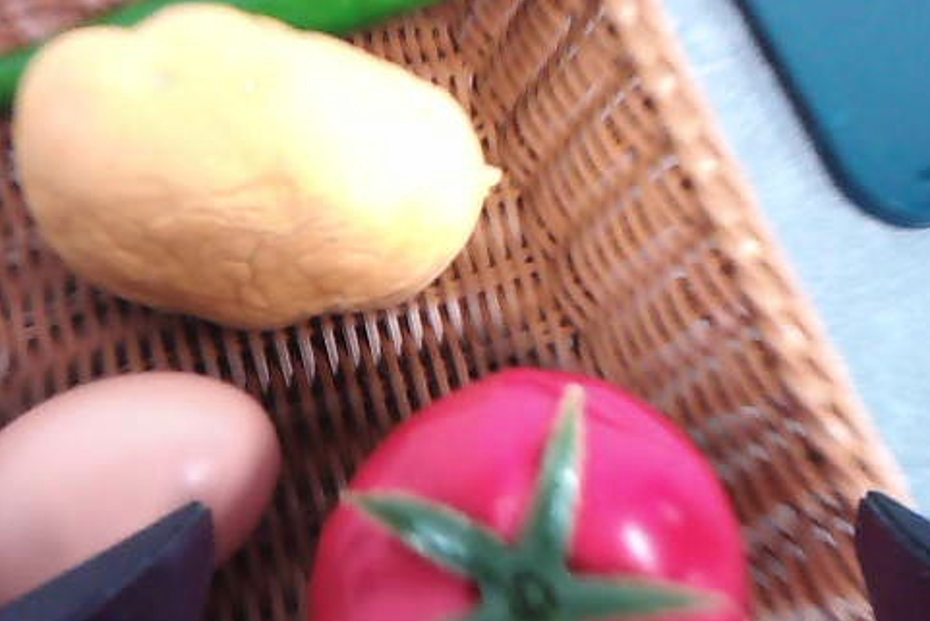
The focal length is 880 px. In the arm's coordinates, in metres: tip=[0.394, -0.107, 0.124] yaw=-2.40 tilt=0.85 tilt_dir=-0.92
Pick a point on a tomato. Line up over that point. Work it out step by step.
Tomato: at (536, 589)
Where the gripper would land: (536, 544)
Gap right in the picture ≈ 0.000 m
Gap up in the picture ≈ -0.007 m
Picture right, in the arm's axes = (cos(yaw), sin(yaw)) = (cos(-2.40), sin(-2.40)) = (-0.737, -0.675)
Picture up, in the arm's axes = (-sin(yaw), cos(yaw)) = (0.675, -0.737)
Move = gap right × picture right + gap up × picture up = 0.000 × (-0.737, -0.675) + (-0.007) × (0.675, -0.737) = (-0.005, 0.005) m
Goal = tip + move = (0.394, -0.107) + (-0.005, 0.005) = (0.389, -0.102) m
Length of the move = √((-0.005)² + 0.005²) = 0.007 m
Lined up before the move (within 0.02 m)? 0.007 < 0.02, so yes
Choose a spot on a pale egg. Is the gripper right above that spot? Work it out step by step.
Pale egg: at (109, 476)
Where the gripper would land: (536, 544)
Gap right in the picture ≈ -0.076 m
Gap up in the picture ≈ 0.016 m
Picture right, in the arm's axes = (cos(yaw), sin(yaw)) = (cos(-2.40), sin(-2.40)) = (-0.737, -0.675)
Picture up, in the arm's axes = (-sin(yaw), cos(yaw)) = (0.675, -0.737)
Move = gap right × picture right + gap up × picture up = -0.076 × (-0.737, -0.675) + 0.016 × (0.675, -0.737) = (0.067, 0.040) m
Goal = tip + move = (0.394, -0.107) + (0.067, 0.040) = (0.461, -0.067) m
Length of the move = √(0.067² + 0.040²) = 0.078 m
Lined up (within 0.02 m)? 0.078 ≥ 0.02, so no
